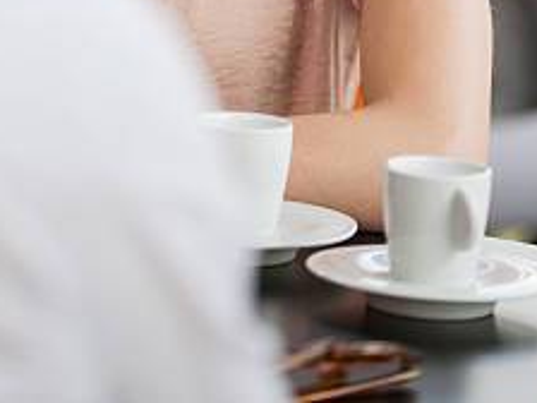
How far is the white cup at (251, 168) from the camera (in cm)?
271.5
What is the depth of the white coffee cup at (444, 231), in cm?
265.7
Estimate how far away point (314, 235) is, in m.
2.74
